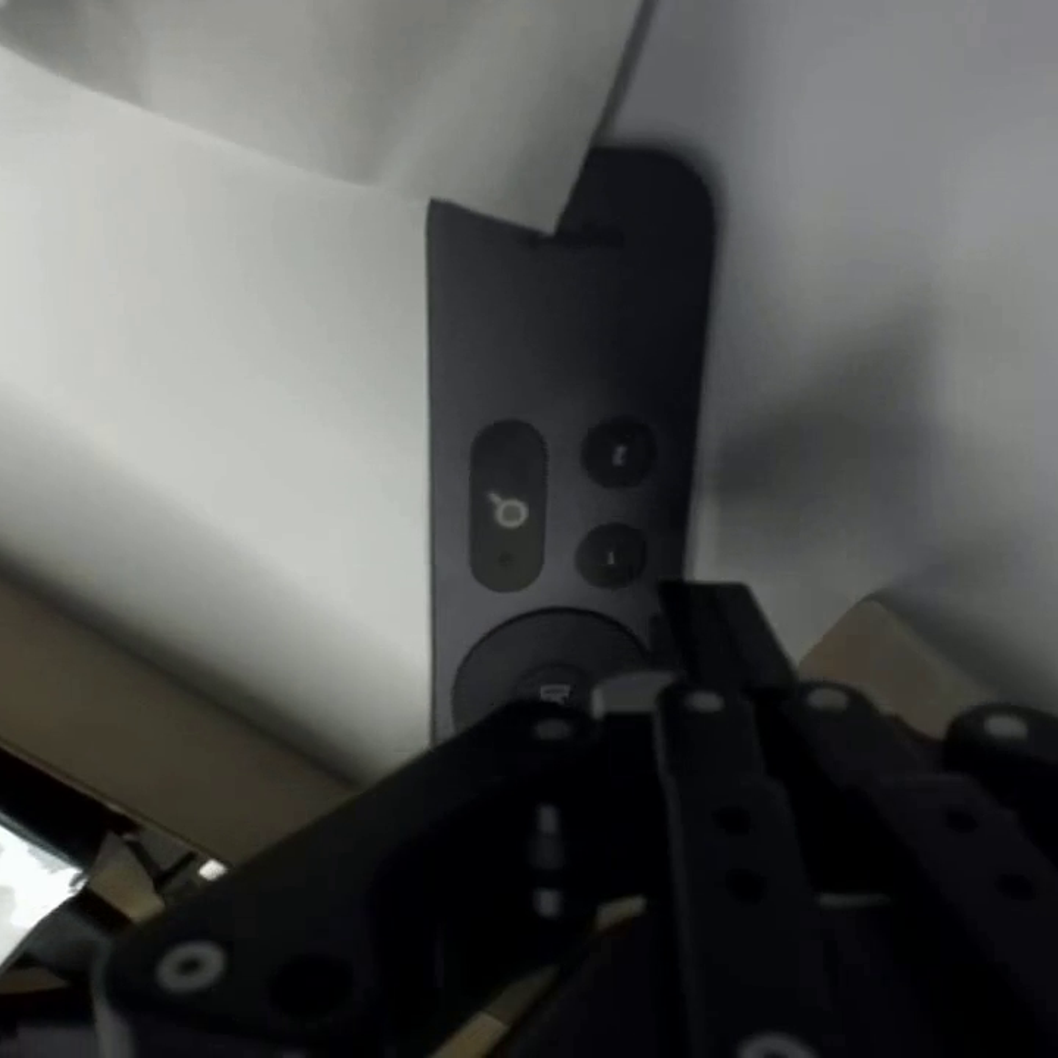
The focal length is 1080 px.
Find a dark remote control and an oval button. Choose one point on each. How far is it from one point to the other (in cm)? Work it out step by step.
Dark remote control: at (569, 338), depth ≈ 17.6 cm
Oval button: at (510, 507), depth ≈ 18.8 cm
Difference across the image ≈ 2.9 cm
Depth difference = 18.8 − 17.6 = 1.2 cm
Distance = √(difference across the image² + depth difference²) = √(2.9² + 1.2²) = 3.1 cm
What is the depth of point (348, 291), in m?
0.17
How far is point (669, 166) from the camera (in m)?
0.17
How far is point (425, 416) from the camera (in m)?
0.18
